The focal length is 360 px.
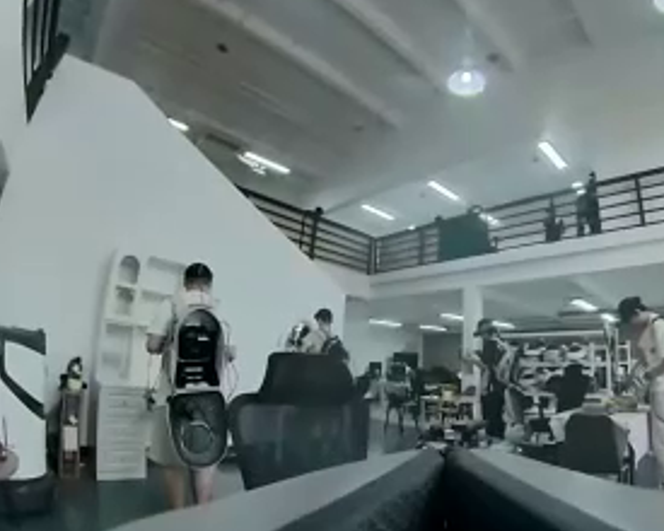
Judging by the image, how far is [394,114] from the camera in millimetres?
8131

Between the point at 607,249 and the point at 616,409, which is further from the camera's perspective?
the point at 607,249

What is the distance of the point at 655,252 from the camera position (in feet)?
12.046

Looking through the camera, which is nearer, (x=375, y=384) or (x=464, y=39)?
(x=464, y=39)

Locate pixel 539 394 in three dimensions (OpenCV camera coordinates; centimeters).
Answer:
(308.6, 204.4, 478.6)

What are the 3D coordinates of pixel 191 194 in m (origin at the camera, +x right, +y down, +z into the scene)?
(-1.689, -0.834, 4.436)

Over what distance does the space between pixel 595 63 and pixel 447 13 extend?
2915 millimetres

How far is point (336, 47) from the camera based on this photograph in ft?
21.984

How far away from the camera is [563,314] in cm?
767.0

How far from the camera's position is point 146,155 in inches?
163.49

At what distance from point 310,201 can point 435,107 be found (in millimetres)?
5002

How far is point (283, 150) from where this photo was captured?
10.067 meters

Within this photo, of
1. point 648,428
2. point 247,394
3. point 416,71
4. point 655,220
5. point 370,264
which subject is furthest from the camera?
point 370,264

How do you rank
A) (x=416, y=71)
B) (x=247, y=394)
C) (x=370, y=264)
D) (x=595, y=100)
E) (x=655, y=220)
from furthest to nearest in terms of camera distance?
(x=370, y=264) → (x=416, y=71) → (x=595, y=100) → (x=655, y=220) → (x=247, y=394)

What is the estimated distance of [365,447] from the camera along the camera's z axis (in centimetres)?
141.2

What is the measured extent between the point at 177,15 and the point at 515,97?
6.808 meters

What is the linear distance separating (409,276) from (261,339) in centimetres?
370.8

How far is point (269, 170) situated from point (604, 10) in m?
8.982

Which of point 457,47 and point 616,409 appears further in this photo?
point 457,47

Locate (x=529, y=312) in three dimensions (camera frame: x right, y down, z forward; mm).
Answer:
(5014, 1248, 8370)

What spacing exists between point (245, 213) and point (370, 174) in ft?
17.833

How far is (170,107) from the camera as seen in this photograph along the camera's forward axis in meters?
8.778

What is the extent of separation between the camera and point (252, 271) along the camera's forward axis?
4.795 meters
